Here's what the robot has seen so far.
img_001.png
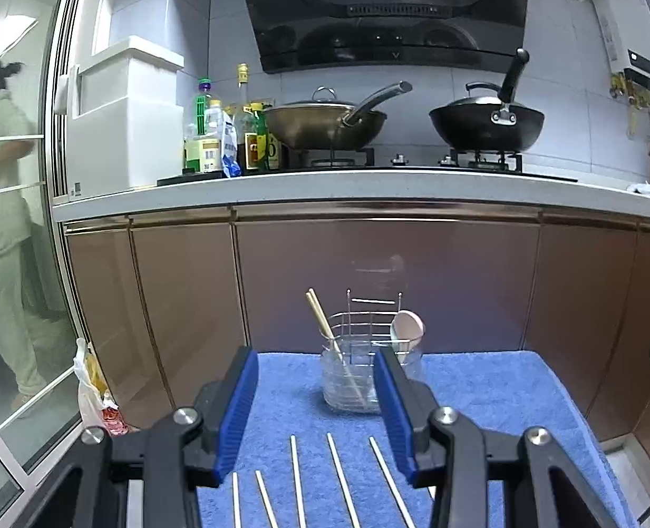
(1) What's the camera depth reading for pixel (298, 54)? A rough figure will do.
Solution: Around 903 millimetres.
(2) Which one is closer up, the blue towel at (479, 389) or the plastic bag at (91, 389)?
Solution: The blue towel.
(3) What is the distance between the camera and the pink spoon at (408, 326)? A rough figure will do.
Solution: Around 421 millimetres.
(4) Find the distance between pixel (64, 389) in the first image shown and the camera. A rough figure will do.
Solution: Around 807 millimetres.
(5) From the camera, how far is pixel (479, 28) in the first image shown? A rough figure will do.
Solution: Around 727 millimetres.
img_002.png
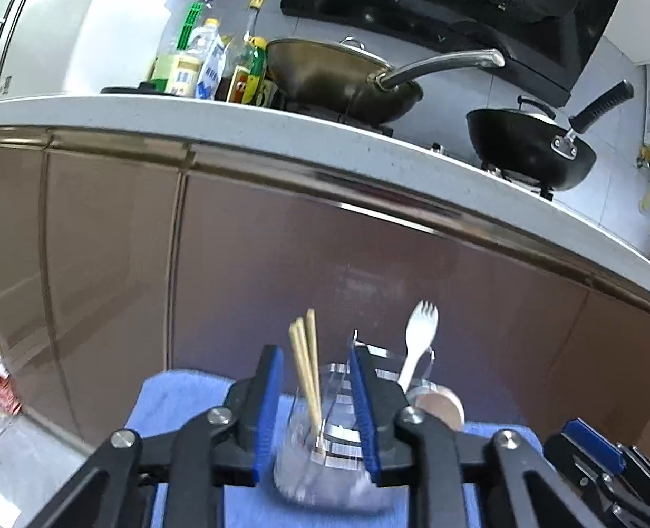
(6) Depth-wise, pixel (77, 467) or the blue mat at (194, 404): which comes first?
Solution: The blue mat at (194, 404).
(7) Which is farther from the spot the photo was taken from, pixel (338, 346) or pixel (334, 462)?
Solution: Pixel (338, 346).
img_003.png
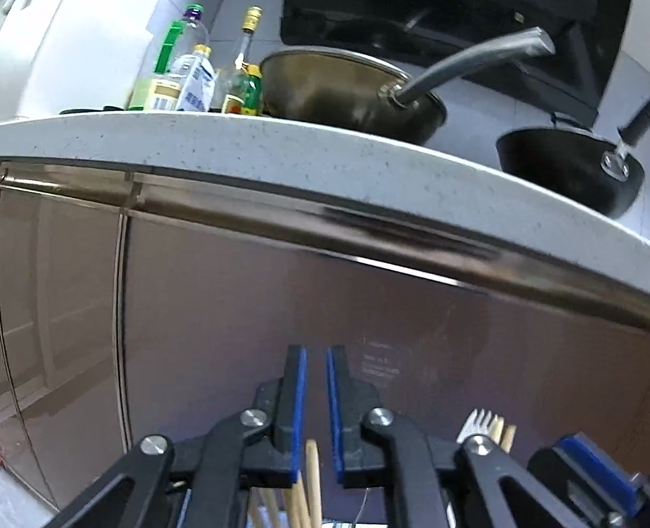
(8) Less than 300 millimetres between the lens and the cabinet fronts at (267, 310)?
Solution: Yes.
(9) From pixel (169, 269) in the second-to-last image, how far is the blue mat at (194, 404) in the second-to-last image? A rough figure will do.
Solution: Around 171 millimetres.
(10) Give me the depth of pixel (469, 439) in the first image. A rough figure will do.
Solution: Around 66 millimetres.
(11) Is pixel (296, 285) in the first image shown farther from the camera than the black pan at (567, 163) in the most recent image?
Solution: Yes.
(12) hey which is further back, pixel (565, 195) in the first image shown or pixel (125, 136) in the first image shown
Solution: Pixel (125, 136) in the first image shown.
